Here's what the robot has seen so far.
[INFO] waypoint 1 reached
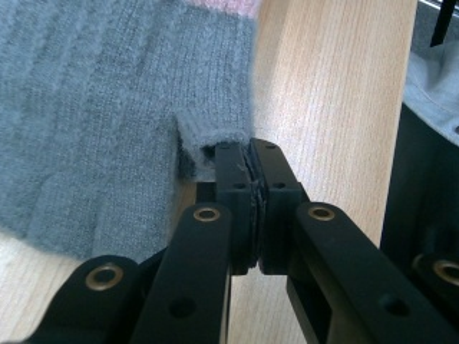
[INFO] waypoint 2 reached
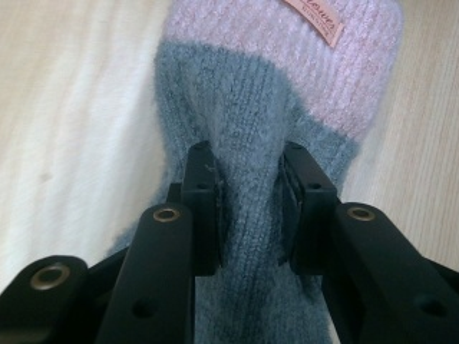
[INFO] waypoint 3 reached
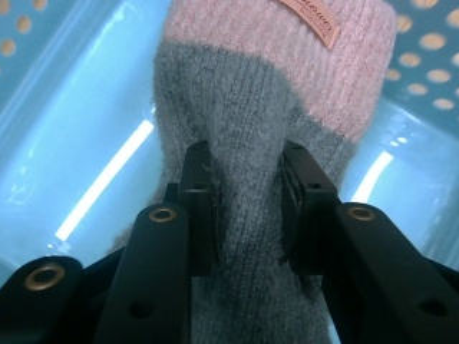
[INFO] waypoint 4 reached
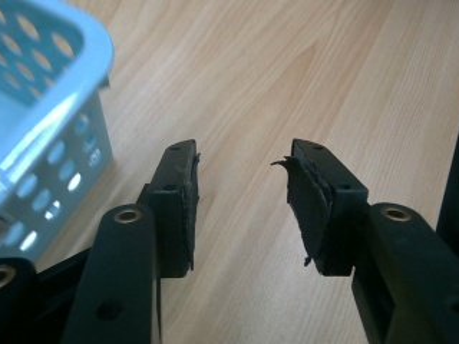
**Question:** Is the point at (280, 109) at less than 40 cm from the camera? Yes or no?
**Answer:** Yes

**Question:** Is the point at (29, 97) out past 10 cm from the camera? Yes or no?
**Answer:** Yes

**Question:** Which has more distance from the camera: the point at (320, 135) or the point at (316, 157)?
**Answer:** Looking at the point at (316, 157) and the point at (320, 135), the one further back is the point at (320, 135).

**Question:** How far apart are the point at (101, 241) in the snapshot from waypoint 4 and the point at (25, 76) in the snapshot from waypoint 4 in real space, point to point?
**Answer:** The point at (25, 76) in the snapshot from waypoint 4 lies at a distance from the point at (101, 241) in the snapshot from waypoint 4 of about 12.2 cm.

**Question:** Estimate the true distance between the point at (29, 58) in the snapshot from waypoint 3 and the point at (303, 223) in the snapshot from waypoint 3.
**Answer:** distance from the point at (29, 58) in the snapshot from waypoint 3 to the point at (303, 223) in the snapshot from waypoint 3 is roughly 18.1 cm

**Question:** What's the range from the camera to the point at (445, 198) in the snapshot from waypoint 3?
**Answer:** The distance from the camera to the point at (445, 198) in the snapshot from waypoint 3 is 17.8 cm.

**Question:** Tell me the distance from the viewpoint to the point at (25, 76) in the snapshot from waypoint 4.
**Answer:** From where the picture was taken, the point at (25, 76) in the snapshot from waypoint 4 is about 14.5 cm away.

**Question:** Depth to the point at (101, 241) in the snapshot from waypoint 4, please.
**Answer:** The estimated depth of the point at (101, 241) in the snapshot from waypoint 4 from the camera is 6.5 cm.

